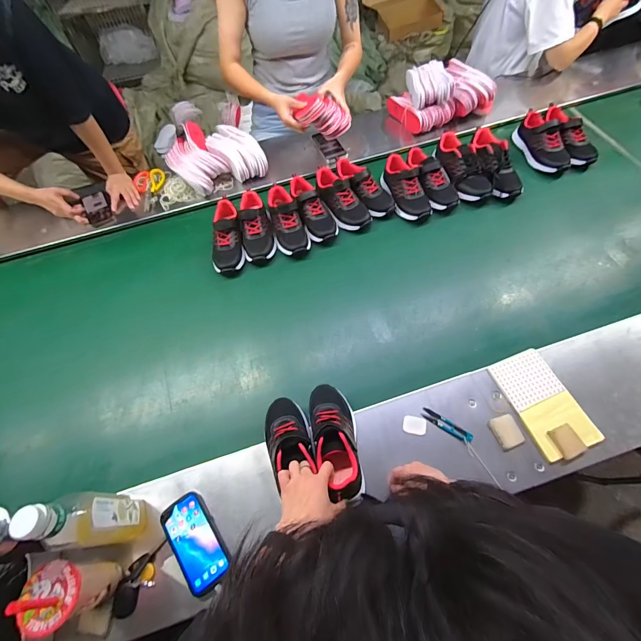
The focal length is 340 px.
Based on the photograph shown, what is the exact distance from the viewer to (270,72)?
3.577 ft

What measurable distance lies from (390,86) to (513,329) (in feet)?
6.888

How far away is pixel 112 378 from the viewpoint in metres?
0.875

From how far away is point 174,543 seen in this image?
62.0cm

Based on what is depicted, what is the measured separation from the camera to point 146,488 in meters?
0.687

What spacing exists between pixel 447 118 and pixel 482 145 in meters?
0.202

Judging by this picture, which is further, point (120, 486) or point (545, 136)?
point (545, 136)

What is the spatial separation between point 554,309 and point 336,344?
1.763 ft

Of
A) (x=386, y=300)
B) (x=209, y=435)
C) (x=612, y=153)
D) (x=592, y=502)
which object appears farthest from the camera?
(x=592, y=502)

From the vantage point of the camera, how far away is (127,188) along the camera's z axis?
106.9cm

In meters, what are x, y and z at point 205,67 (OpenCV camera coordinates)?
(-0.647, -1.422, 1.888)

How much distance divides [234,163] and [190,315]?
1.611ft

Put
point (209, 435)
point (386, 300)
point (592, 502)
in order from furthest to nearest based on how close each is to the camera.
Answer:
point (592, 502)
point (386, 300)
point (209, 435)

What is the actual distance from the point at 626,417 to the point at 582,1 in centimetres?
152.5

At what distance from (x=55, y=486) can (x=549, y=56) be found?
195.2cm

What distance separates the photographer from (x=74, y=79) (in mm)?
834

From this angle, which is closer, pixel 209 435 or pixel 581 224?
pixel 209 435

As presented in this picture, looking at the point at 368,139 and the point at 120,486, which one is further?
the point at 368,139

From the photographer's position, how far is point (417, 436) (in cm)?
69.1

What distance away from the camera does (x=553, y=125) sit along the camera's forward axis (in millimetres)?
1003

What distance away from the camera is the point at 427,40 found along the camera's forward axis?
2.085m

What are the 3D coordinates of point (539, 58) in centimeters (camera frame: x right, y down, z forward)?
(80.6, -96.4, 123.7)

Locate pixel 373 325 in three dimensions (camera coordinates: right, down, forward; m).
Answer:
(0.132, 0.013, 0.842)
